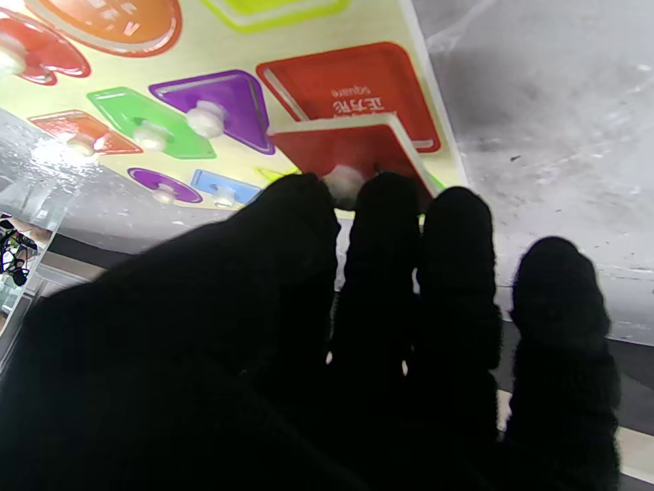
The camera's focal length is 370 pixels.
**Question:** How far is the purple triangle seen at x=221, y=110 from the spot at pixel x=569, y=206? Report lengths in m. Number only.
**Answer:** 0.146

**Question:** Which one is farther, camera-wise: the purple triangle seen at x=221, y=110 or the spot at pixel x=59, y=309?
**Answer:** purple triangle seen at x=221, y=110

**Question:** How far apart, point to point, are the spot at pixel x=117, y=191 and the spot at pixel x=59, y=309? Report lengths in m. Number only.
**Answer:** 0.307

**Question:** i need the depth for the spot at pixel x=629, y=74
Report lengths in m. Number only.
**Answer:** 0.089

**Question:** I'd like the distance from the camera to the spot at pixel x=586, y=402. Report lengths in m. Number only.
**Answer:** 0.100

